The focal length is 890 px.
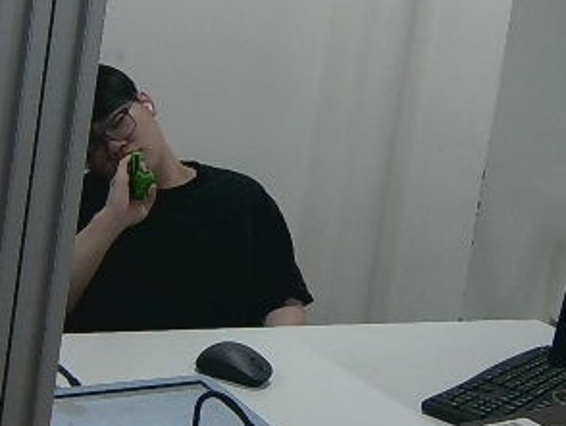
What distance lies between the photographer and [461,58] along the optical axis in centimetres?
239.5

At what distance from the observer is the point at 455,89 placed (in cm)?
241.2

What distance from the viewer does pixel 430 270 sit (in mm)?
2470

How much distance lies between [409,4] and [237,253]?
1161 mm

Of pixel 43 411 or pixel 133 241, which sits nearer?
pixel 43 411

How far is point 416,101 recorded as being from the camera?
2.527 m

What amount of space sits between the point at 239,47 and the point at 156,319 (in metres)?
1.131

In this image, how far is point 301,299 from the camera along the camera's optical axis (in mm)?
1806

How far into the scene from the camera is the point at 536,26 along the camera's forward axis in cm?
232.3

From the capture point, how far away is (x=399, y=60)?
256.5 cm

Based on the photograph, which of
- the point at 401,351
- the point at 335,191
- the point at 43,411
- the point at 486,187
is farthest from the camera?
the point at 335,191

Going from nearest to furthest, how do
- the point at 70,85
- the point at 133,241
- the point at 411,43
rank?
the point at 70,85
the point at 133,241
the point at 411,43

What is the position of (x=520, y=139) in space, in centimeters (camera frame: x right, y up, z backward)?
(64.3, 19.7, -237.4)

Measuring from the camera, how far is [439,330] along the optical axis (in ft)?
5.235

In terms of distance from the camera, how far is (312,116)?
8.931 feet

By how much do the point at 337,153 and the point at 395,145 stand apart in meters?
0.203

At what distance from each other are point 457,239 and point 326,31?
0.764 meters

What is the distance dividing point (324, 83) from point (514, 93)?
2.097ft

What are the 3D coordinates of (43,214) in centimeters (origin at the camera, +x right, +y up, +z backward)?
(-14.2, -0.1, -54.7)

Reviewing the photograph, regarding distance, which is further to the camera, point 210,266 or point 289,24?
point 289,24

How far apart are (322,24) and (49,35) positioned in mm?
2204

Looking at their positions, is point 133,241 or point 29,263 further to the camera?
point 133,241

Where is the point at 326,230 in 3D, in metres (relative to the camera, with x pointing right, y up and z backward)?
(0.136, -0.054, -2.808)
